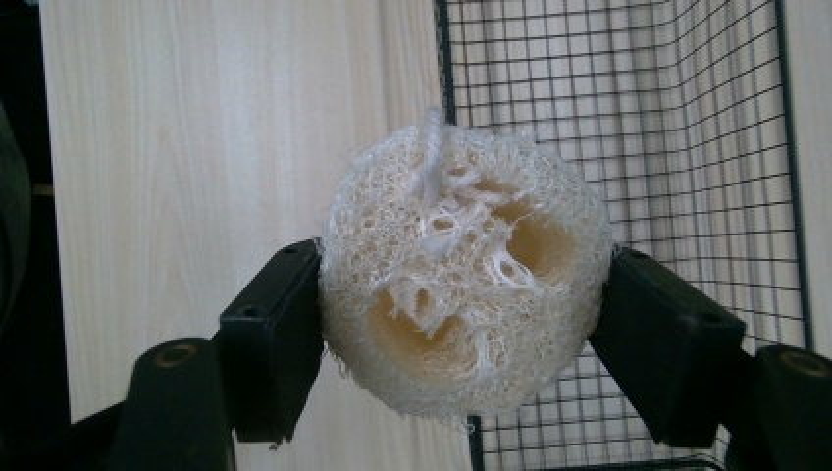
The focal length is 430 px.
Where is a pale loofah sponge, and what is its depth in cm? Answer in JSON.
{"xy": [466, 242], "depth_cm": 7.1}
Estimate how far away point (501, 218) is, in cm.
7.1
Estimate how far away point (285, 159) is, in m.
0.26
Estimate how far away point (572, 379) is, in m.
0.26
